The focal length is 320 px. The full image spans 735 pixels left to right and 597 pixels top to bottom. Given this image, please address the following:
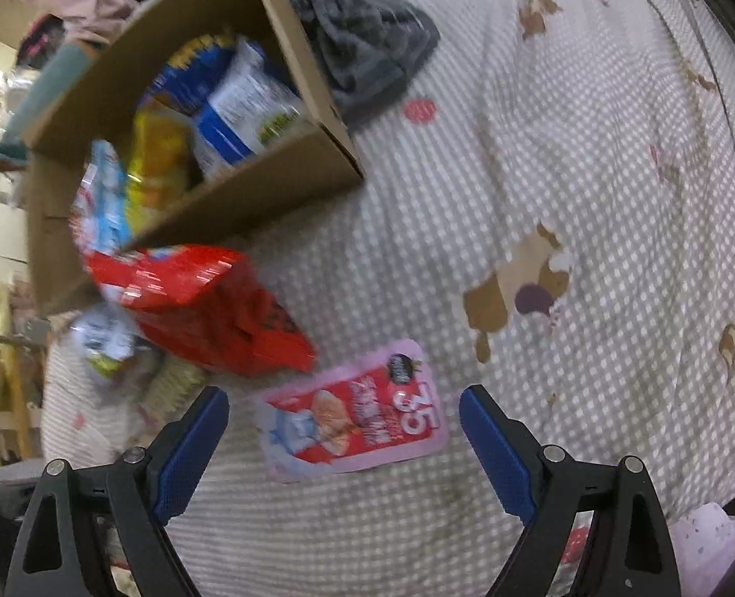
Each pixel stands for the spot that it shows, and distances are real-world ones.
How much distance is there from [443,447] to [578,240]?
0.405 feet

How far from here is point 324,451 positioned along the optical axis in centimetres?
16.0

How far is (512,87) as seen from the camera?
0.150m

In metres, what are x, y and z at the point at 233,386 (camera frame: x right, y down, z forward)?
(-0.085, 0.056, 0.184)

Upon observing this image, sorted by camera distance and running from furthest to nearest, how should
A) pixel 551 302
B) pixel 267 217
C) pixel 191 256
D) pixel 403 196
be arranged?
pixel 267 217 → pixel 403 196 → pixel 551 302 → pixel 191 256

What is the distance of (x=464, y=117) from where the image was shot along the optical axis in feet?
0.529

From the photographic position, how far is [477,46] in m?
0.163

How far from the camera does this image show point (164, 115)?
0.440ft

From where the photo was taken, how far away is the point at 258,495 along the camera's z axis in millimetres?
166

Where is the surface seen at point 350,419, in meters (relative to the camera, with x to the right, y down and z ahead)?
(-0.008, 0.064, 0.159)

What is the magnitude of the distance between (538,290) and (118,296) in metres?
0.196

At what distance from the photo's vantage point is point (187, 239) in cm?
15.9

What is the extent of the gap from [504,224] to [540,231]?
0.019 m

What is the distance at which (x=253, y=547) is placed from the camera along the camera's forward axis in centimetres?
15.6

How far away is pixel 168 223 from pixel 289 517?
181 mm

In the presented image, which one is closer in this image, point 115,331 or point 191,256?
point 191,256

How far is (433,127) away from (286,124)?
8.6cm

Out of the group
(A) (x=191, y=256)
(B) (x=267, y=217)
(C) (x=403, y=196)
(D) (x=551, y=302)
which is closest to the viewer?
(A) (x=191, y=256)

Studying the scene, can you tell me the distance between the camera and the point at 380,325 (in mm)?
160

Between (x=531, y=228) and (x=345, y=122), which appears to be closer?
(x=531, y=228)

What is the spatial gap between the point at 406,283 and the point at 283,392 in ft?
0.306

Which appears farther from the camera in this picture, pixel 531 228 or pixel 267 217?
pixel 267 217

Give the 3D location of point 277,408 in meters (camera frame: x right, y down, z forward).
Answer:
(-0.052, 0.065, 0.173)
